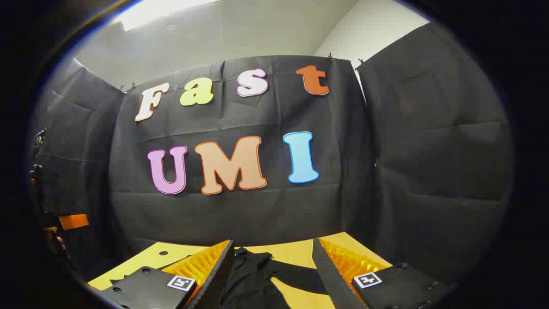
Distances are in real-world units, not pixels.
**What distance is there between pixel (167, 247) and pixel (298, 289)?**
716 millimetres

**Relative to the camera, is pixel (158, 179) farther off than pixel (375, 134)? (yes/no)**
No

**What's the depth to pixel (167, 247)?**
612 millimetres

**How much more distant than pixel (298, 289) is pixel (357, 211)?**
486 millimetres

**Pixel (150, 74) — depth?**
966 millimetres

